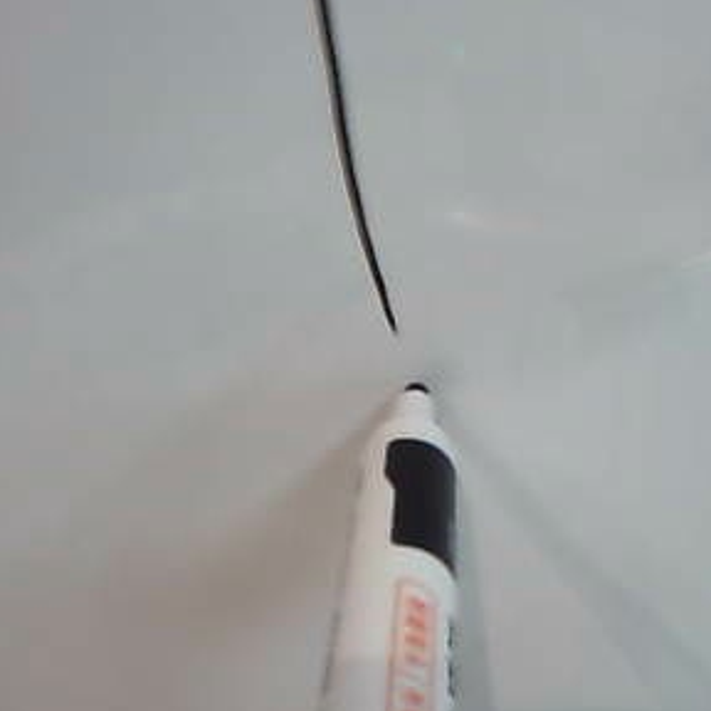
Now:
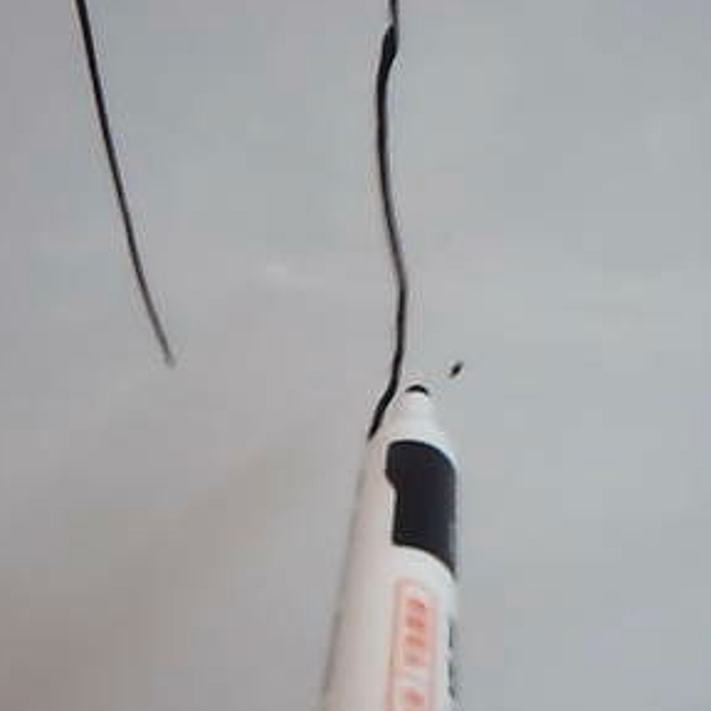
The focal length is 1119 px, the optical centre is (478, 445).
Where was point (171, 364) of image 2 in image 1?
[386, 313]
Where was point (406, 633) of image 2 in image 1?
moved
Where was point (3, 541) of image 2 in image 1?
[128, 568]
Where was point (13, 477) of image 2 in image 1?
[141, 478]
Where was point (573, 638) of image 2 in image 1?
out of view
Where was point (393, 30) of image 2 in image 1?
out of view
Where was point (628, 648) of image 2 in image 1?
out of view
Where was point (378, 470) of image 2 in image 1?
moved
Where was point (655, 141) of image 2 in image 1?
out of view
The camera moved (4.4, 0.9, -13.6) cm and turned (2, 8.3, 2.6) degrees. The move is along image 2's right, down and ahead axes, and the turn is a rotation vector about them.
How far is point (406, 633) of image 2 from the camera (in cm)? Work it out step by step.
Match in image 1: it moved, so can't triangulate
Estimated depth: about 12.5 cm
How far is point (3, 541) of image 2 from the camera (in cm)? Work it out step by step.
Match in image 1: (128, 568)
Lens distortion: small
With the camera's turn undone = (128, 568) rotated by (-2, -8.3, -2.6) degrees = (-55, 637)
Disparity in y = 637 - 541 = 96 px
Pixels from centre = 637 - 445 = 192 px
Depth = (focal length * move down - pixels from centre * move ahead) / disparity = (1119 * 0.9 - 192 * (-13.6)) / 96 = (1007.1 - (-2611.2)) / 96 = 3618.3 / 96 = 37.7 cm
